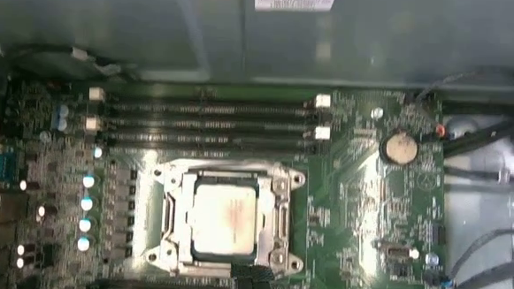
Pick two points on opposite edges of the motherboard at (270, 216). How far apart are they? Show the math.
Actual size ~ 28.4 cm
Edges: (24, 216), (443, 216)
Size in pixels = 443 - 24 = 419 px
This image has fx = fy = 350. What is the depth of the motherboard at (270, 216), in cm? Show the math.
Depth = focal length * actual size / size in pixels = 350 * 28.4 / 419 = 23.7 cm
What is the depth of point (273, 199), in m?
0.23
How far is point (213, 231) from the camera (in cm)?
22.7
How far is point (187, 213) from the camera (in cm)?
23.1
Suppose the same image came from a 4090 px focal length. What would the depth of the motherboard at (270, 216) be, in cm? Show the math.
Depth = focal length * actual size / size in pixels = 4090 * 28.4 / 419 = 277.2 cm
